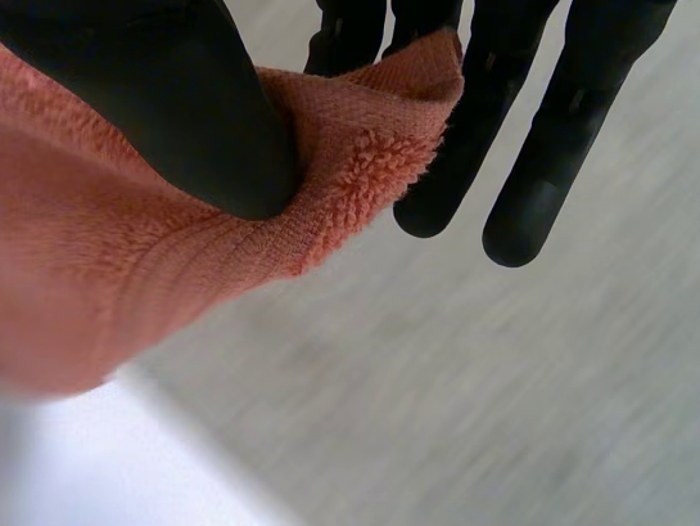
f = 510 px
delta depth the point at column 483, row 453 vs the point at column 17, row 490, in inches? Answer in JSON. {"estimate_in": 9.9}
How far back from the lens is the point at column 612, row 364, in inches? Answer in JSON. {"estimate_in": 22.9}
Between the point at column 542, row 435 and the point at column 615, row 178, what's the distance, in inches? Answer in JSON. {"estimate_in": 12.2}
